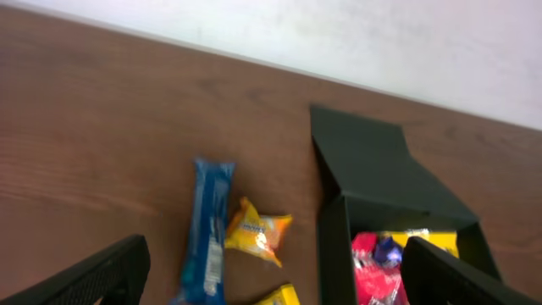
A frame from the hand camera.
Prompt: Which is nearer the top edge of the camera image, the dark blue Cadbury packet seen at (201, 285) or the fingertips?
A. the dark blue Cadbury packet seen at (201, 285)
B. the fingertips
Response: B

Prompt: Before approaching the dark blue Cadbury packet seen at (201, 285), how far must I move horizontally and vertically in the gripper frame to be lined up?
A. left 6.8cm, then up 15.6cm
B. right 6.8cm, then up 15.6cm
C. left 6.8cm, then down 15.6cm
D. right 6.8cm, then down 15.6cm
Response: C

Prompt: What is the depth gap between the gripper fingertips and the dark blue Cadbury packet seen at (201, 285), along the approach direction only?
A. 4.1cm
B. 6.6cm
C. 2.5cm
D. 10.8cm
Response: D

